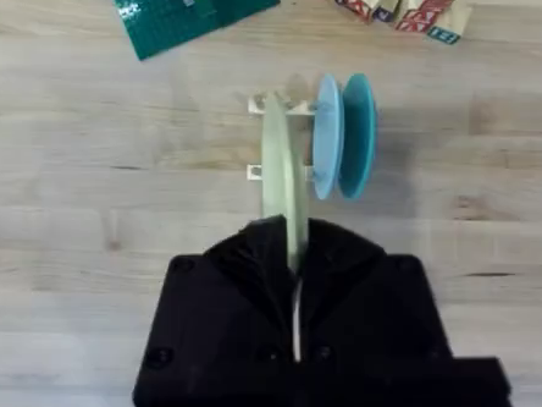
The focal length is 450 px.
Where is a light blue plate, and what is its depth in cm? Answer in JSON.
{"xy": [328, 135], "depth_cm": 38.7}
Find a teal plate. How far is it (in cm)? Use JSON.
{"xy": [358, 135], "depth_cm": 38.0}
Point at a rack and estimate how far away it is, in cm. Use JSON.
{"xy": [302, 109], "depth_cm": 45.4}
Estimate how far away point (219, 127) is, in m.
0.472
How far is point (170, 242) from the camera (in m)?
0.478
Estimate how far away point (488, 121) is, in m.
0.472
